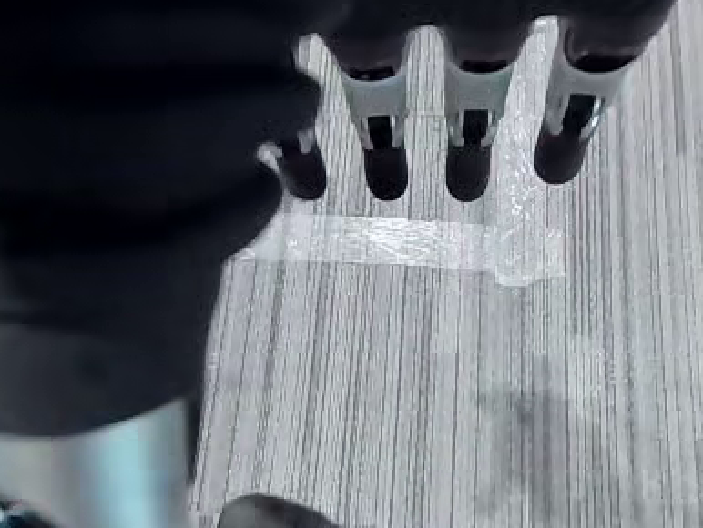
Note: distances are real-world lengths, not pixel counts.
### Tell me how far it is between the spot at pixel 499,219 and the spot at pixel 130,30. A rough figure will do.
The distance is about 51 centimetres.

### Tell me how far it is between the spot at pixel 121,48 and the spot at pixel 50,410. A rough figure will do.
The distance is about 7 centimetres.

### Tell me how far it is between the spot at pixel 534,403 and the spot at pixel 230,297. A rough figure will do.
The distance is about 32 centimetres.

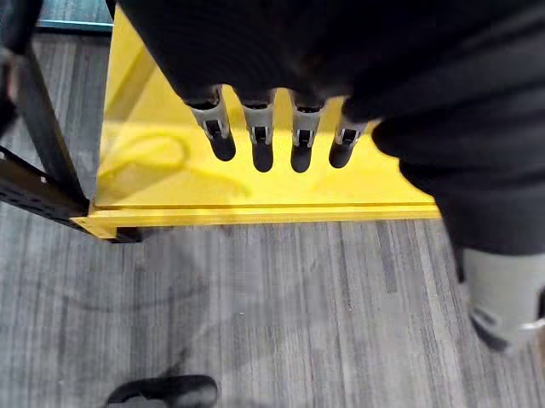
### Tell me how far it is between the spot at pixel 490,187 and the spot at pixel 174,297. A rough figure will do.
The distance is about 57 centimetres.

### Tell me how far it is between the spot at pixel 144,331 and the spot at pixel 112,290. A rough figure will do.
The distance is about 11 centimetres.

### Tell me how far it is between the spot at pixel 273,74 and the spot at pixel 462,49. A rough figure will do.
The distance is about 7 centimetres.

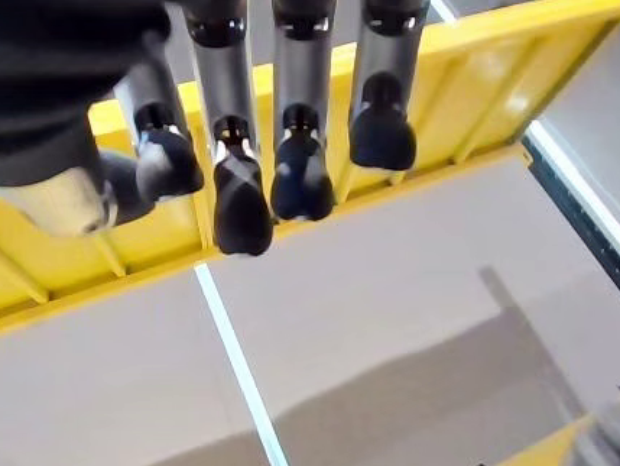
### Tell me how far it is between the spot at pixel 159,38 and the spot at pixel 441,366. A rough figure will do.
The distance is about 104 centimetres.

### Tell me how far it is between the spot at pixel 415,359 and the spot at pixel 80,151. A rough figure will do.
The distance is about 100 centimetres.

### Tell me how far it is between the spot at pixel 57,126 and the spot at pixel 454,332. A rough figure will do.
The distance is about 107 centimetres.

